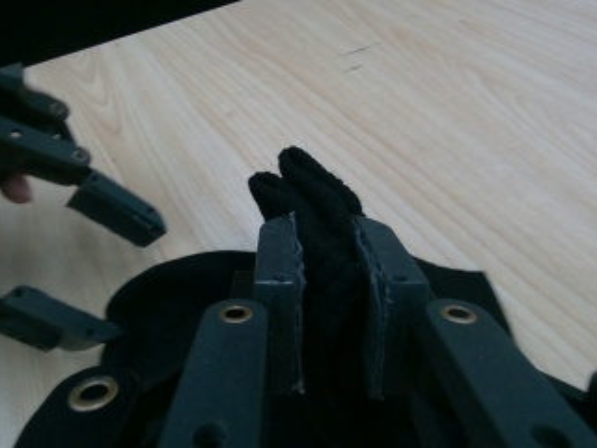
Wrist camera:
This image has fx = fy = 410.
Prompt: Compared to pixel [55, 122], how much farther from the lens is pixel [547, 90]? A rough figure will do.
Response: About 11 centimetres

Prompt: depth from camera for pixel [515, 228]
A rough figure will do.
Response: About 20 centimetres

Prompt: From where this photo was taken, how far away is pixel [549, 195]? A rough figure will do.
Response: About 21 centimetres

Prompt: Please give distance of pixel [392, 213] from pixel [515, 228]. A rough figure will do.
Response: About 6 centimetres

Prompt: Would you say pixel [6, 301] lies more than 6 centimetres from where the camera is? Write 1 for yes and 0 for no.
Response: 1

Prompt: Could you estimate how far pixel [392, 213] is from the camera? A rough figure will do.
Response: About 21 centimetres

